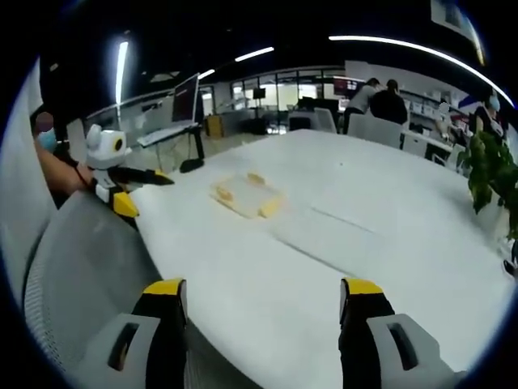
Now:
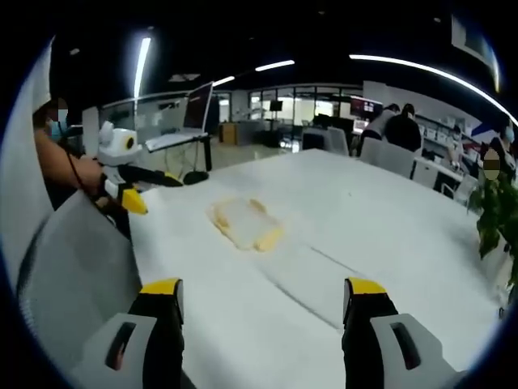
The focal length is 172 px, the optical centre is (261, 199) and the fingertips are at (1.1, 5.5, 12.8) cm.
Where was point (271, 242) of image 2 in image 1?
[274, 209]
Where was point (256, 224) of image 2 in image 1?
[257, 195]
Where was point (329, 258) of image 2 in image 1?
[332, 217]
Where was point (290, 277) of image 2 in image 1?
[298, 236]
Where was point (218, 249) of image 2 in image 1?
[223, 221]
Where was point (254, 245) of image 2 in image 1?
[259, 213]
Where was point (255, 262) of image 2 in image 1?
[262, 227]
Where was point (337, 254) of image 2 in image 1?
[339, 213]
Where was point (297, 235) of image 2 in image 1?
[298, 200]
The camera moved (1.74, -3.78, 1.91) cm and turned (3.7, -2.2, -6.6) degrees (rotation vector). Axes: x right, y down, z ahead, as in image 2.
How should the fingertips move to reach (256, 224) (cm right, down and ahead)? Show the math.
In image 1: (257, 195)
Lens distortion: small
With the camera's turn undone = (257, 195) rotated by (-3.7, 2.2, 6.6) degrees = (263, 206)
Disparity in y = 206 - 224 = -18 px
Pixels from centre = 206 - 199 = 7 px
Depth = (focal length * move down - pixels from centre * move ahead) / disparity = (172 * (-3.78) - 7 * 1.91) / (-18) = (-650.16 - 13.37) / (-18) = -663.53 / (-18) = 36.9 cm
Right of the camera ~ -1.2 cm
Down from the camera ~ 5.2 cm
Offset = (right, down, depth) - fingertips = (-1.2, 5.2, 36.9) - (1.1, 5.5, 12.8) = (-2.3, -0.3, 24.1) cm
Is that point where the fingertips would close? no
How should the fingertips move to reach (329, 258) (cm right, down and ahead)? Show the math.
In image 1: (332, 217)
Lens distortion: too large to triangulate
Estimated depth ~ 28.3 cm
Right of the camera ~ 12.2 cm
Down from the camera ~ 10.8 cm
Offset = (right, down, depth) - fingertips = (12.2, 10.8, 28.3) - (1.1, 5.5, 12.8) = (11.1, 5.3, 15.5) cm
Is that point where the fingertips would close? no
